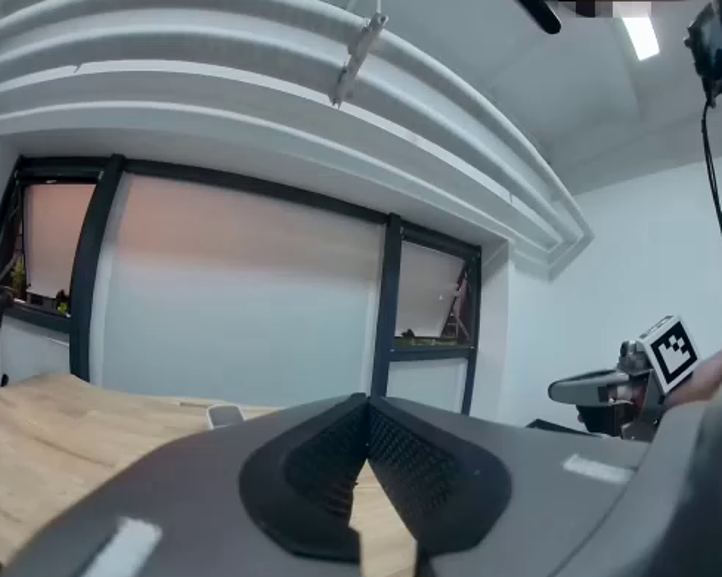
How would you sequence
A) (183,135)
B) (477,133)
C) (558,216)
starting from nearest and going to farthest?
(183,135) → (477,133) → (558,216)

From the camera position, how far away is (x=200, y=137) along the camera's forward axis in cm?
73.3

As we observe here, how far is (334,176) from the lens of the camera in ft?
3.471

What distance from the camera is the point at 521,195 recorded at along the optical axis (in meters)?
1.292

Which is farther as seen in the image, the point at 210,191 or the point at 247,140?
the point at 210,191

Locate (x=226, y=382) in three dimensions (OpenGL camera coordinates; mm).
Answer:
(-715, -504, -1029)

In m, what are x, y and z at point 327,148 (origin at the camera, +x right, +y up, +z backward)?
(-0.166, 0.684, -0.971)

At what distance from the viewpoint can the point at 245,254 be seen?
111.3 cm

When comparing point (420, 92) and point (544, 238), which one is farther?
point (544, 238)

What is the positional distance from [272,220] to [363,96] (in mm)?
783

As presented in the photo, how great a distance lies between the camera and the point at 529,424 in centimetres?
179.4

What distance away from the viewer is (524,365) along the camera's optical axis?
5.486 ft

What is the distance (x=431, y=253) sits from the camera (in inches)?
67.94

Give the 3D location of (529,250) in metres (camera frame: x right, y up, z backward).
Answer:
(1.616, 0.370, -1.822)

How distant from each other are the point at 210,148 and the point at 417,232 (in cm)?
132.7

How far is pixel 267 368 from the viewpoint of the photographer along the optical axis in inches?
44.55

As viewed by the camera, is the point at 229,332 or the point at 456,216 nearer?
the point at 229,332

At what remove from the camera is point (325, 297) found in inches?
51.07

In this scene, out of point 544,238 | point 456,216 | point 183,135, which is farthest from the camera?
point 544,238

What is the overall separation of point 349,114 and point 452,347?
167.7 cm

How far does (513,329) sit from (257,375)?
1841 mm

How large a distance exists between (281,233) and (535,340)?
7.702ft

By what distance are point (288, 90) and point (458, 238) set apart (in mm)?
1536
